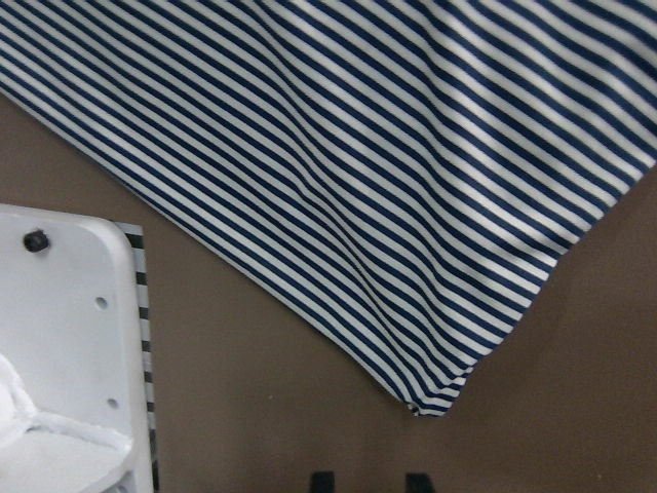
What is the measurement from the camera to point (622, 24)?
155mm

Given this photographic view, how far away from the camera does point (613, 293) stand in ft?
0.630

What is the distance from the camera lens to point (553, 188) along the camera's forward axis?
17.8 centimetres

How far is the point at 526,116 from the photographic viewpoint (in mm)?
172

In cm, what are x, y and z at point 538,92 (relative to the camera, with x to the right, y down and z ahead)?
(7.4, -5.4, 16.9)

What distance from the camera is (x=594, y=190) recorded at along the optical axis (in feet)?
0.574

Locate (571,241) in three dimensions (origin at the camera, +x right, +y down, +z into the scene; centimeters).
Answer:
(9.3, -0.1, 18.2)

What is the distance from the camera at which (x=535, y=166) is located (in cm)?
17.7

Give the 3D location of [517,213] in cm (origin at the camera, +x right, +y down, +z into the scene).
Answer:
(7.2, -1.2, 18.1)

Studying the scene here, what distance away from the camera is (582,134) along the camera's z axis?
0.556ft

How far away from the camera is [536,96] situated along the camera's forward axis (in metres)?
0.169

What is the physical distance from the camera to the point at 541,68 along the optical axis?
166 mm
